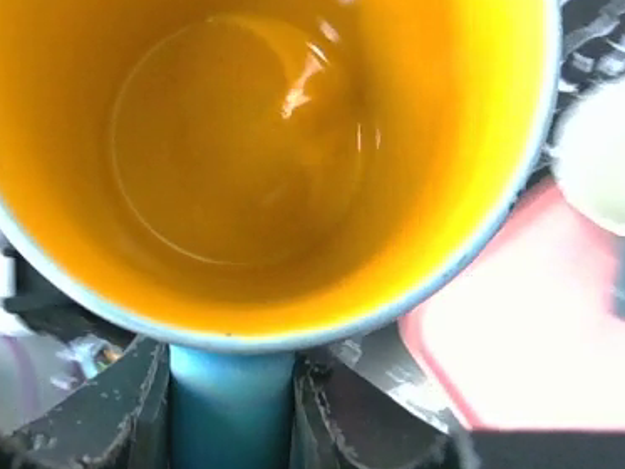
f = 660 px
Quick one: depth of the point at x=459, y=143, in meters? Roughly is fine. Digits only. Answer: 0.11
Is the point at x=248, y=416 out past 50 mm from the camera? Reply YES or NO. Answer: YES
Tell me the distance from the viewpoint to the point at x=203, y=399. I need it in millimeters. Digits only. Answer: 106
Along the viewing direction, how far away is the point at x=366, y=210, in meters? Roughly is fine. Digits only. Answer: 0.14
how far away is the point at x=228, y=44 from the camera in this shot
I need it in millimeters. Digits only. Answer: 149
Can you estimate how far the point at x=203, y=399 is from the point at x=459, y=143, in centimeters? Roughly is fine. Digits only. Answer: 6
